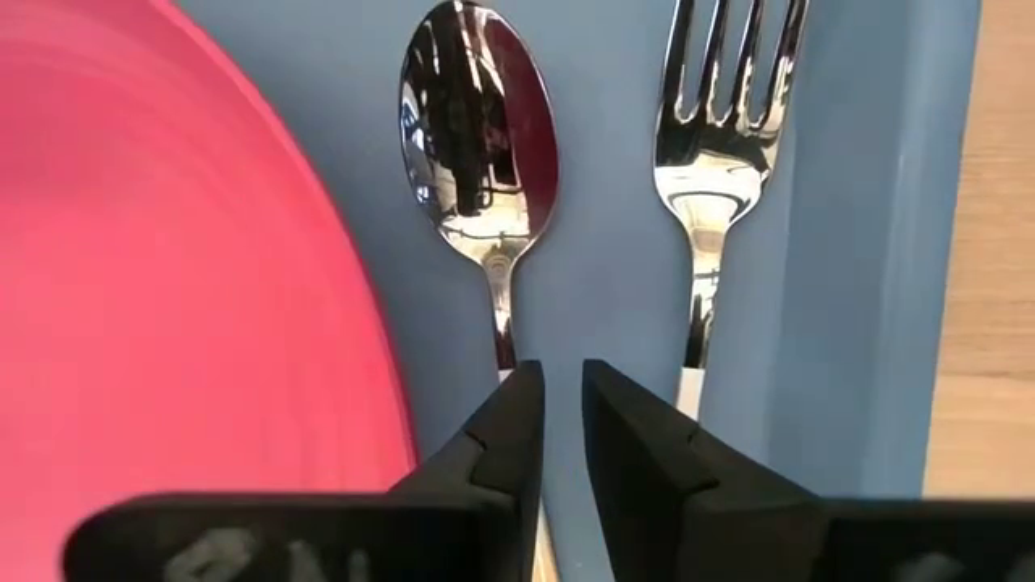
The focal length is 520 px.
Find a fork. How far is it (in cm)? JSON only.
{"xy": [717, 144], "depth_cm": 10.7}
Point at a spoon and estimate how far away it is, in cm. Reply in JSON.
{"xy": [476, 118], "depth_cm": 10.6}
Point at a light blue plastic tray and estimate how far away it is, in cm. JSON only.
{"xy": [820, 372], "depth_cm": 10.0}
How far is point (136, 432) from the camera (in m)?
0.136
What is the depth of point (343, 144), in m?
0.124
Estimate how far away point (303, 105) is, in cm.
12.5
